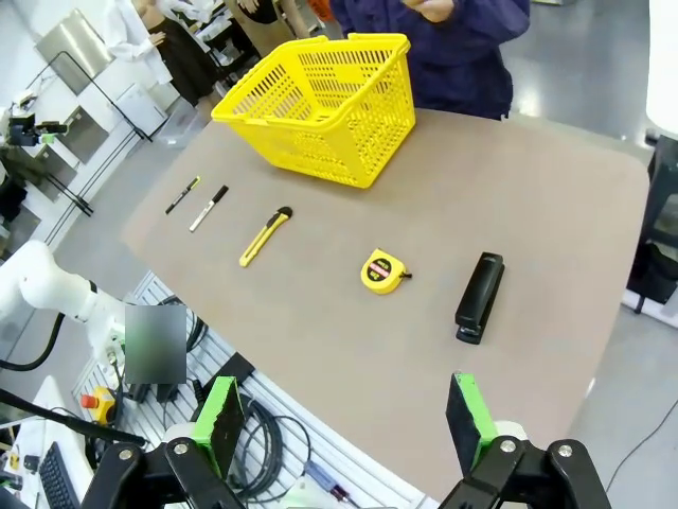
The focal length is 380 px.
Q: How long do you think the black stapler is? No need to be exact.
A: 120 millimetres
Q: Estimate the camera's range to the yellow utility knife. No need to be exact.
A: 729 millimetres
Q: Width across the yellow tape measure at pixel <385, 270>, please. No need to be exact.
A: 61 millimetres
